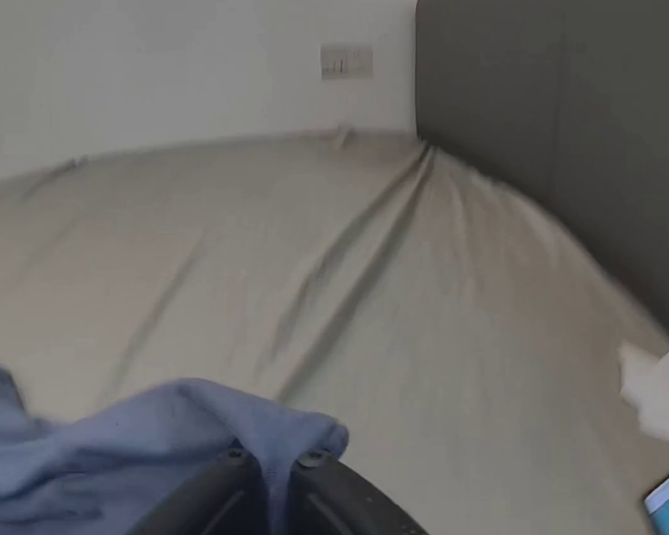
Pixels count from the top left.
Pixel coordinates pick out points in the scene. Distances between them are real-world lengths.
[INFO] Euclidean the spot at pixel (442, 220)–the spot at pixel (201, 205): 18.1 inches
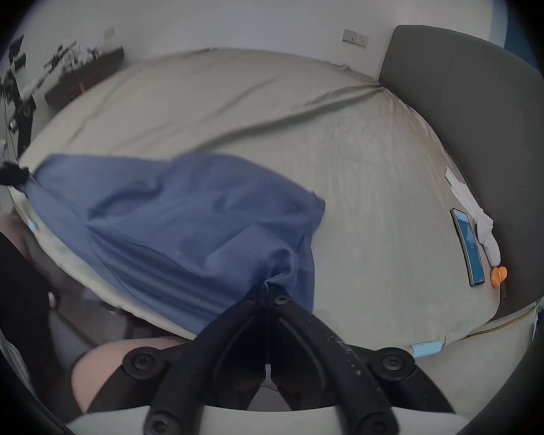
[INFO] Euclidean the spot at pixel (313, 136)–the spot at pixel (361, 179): 4.3 inches
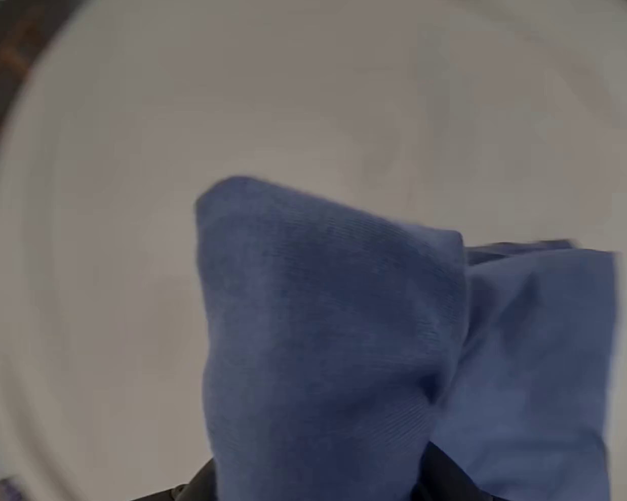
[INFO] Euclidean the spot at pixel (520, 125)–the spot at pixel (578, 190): 3.3 inches
